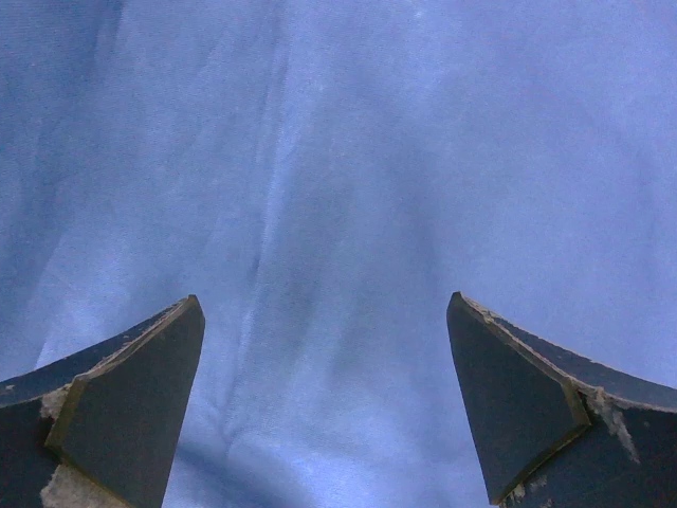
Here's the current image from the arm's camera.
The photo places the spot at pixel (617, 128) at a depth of 24cm.
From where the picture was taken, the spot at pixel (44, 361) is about 19cm away.
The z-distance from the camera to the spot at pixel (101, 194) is 19cm.
